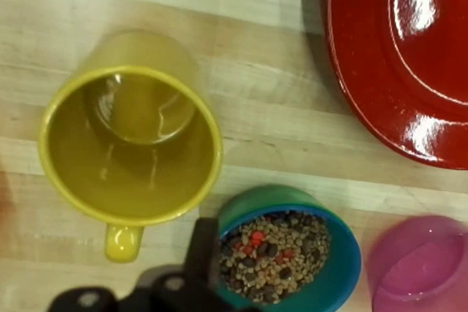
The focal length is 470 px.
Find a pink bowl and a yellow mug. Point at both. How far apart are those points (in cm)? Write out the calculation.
Pink bowl: at (431, 303), depth: about 44.0 cm
Yellow mug: at (130, 142), depth: about 31.9 cm
Gap in the image plane: about 28.5 cm
Depth gap = 44.0 - 31.9 = 12.1 cm
Distance = sqrt(gap in the image plane^2 + depth gap^2) = sqrt(28.5^2 + 12.1^2) = 31.0 cm
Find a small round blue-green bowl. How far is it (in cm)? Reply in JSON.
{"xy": [305, 308], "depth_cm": 37.7}
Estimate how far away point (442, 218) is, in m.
0.40
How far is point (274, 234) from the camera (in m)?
0.36
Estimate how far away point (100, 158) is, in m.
0.28
